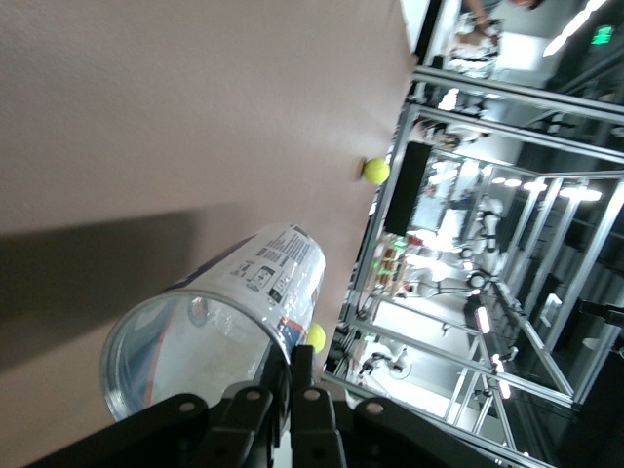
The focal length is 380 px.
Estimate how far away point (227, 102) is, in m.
0.32
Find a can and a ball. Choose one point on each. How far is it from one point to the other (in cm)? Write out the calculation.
Can: at (205, 336), depth ≈ 22.3 cm
Ball: at (375, 168), depth ≈ 100.6 cm
Offset across the image ≈ 33.4 cm
Depth offset = 100.6 - 22.3 = 78.3 cm
Total distance = √(offset across the image² + depth offset²) = √(33.4² + 78.3²) = 85.1 cm
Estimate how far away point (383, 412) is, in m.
0.11
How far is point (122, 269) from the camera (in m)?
0.26
